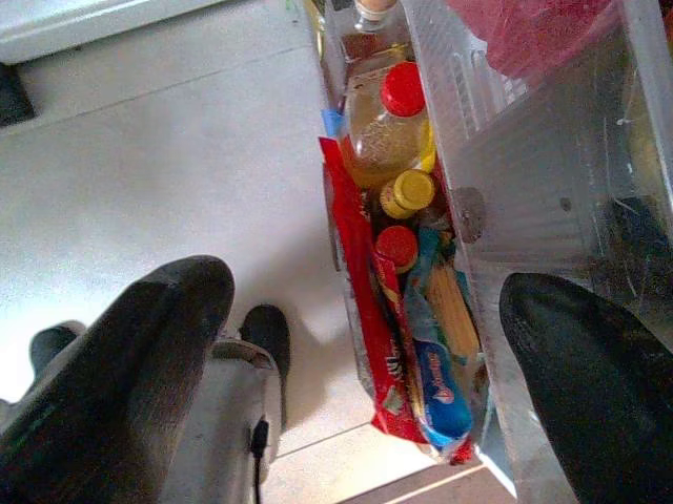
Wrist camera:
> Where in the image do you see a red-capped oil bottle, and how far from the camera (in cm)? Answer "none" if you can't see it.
(394, 125), 36 centimeters
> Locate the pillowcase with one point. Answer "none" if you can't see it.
none
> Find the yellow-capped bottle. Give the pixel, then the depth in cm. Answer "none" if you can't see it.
(409, 193), 37 centimeters
